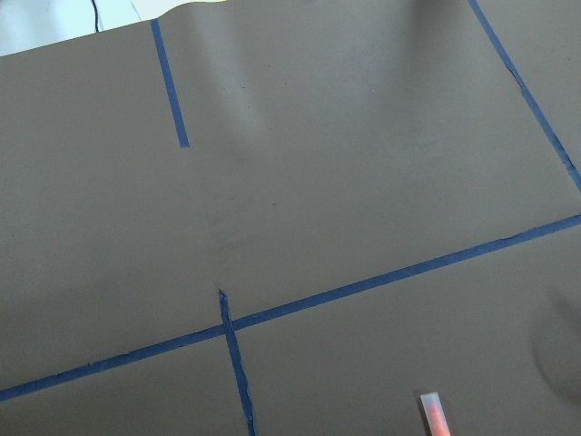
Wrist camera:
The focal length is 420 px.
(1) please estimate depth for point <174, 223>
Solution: 451 mm.
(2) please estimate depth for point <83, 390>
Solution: 398 mm.
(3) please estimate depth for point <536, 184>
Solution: 457 mm.
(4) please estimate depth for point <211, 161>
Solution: 475 mm.
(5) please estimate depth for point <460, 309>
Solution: 415 mm.
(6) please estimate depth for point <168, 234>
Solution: 447 mm.
